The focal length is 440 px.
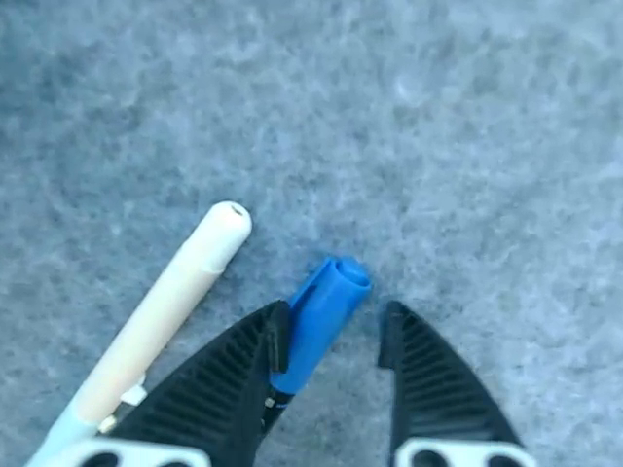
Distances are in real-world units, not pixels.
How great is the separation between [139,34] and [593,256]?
0.12 meters

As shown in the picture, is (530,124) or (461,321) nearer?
(530,124)

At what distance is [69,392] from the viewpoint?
0.14m

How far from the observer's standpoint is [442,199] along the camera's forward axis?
0.11 m

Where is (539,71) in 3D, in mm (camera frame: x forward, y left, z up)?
(97, -48, 36)

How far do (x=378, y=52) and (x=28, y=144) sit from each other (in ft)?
0.29

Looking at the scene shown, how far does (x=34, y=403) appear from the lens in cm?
14.1

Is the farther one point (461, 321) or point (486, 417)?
point (461, 321)

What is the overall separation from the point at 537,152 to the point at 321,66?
0.05 meters

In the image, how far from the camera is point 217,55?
10.0cm

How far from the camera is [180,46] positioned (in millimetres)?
100

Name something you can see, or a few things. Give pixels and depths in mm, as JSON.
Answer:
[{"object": "pen", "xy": [336, 277], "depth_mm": 109}]

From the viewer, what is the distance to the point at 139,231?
11.6 centimetres

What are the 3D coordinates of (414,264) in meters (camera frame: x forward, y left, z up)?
(0.115, -0.024, -0.008)

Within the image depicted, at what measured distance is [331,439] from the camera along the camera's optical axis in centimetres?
13.9

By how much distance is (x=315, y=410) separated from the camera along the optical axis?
0.443 feet

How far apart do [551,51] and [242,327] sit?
3.74 inches

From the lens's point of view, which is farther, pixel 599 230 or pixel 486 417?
pixel 599 230
